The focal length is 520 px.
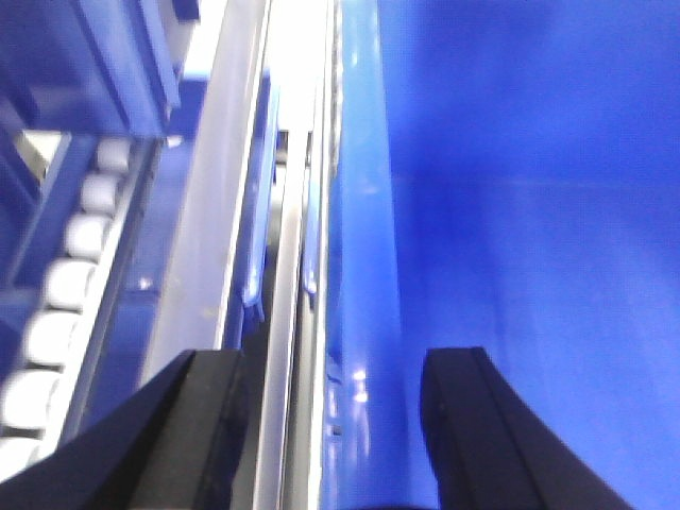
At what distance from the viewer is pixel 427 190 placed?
35.9cm

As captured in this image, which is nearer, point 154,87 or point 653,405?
point 653,405

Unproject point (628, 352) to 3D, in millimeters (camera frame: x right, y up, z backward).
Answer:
(176, -70, -309)

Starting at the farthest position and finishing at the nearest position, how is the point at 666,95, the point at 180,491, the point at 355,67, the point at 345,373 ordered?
1. the point at 666,95
2. the point at 355,67
3. the point at 345,373
4. the point at 180,491

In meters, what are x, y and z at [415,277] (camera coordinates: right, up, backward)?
(0.055, -0.029, -0.327)

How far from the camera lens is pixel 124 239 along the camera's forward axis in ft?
1.266

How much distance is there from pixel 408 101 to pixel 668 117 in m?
0.152

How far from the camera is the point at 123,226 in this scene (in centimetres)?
39.0

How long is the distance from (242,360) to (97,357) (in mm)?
255

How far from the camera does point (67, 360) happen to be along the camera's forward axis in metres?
0.312

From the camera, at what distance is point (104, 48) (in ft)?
1.120

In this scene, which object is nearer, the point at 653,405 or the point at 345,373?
the point at 345,373

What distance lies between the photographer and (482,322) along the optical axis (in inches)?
12.27

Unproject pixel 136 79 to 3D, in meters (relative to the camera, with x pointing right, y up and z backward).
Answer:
(-0.137, 0.110, -0.379)

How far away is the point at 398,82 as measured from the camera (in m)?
0.290

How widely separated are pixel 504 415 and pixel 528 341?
23.9 centimetres

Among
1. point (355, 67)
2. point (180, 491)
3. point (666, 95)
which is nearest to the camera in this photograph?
point (180, 491)

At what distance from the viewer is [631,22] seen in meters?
0.247

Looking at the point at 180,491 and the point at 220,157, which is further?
the point at 220,157

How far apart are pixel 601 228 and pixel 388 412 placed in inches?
10.73

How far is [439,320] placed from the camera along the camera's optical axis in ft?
1.021

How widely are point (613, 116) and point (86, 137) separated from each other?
0.363m

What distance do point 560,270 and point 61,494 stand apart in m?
0.323
